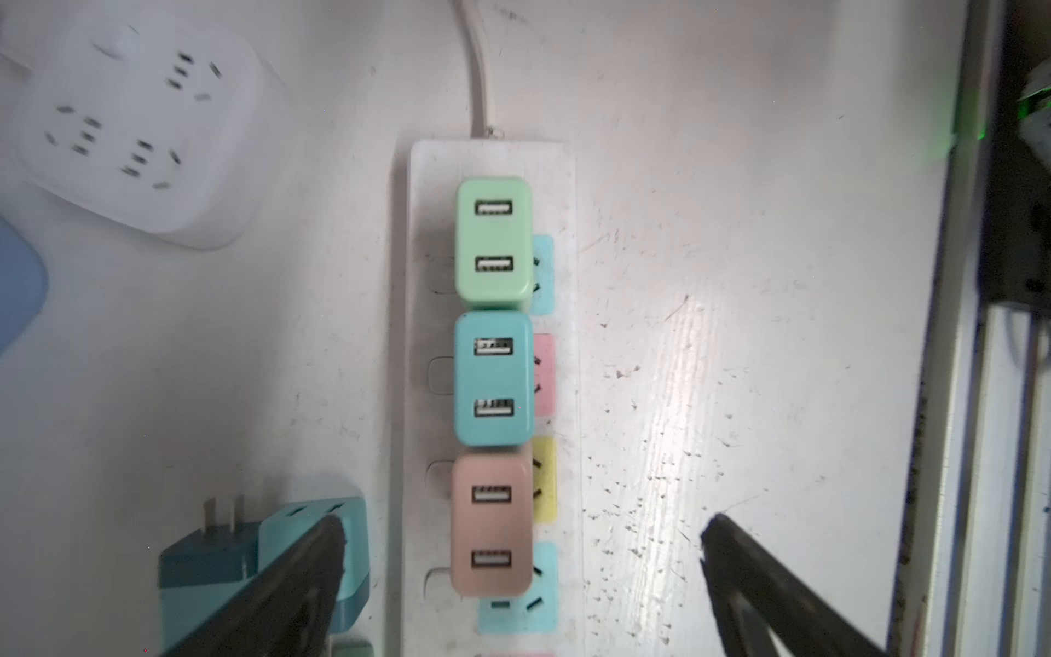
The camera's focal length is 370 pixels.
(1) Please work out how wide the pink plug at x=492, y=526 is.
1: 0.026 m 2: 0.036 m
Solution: 1: 0.026 m
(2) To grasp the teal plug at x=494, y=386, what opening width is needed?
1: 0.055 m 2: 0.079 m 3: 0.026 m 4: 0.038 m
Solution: 3: 0.026 m
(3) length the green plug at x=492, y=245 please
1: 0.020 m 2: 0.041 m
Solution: 2: 0.041 m
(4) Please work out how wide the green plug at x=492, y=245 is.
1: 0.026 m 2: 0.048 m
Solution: 1: 0.026 m
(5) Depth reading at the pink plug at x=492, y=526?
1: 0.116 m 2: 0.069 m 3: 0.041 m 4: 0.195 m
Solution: 1: 0.116 m
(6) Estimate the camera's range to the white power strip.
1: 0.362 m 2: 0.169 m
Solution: 2: 0.169 m
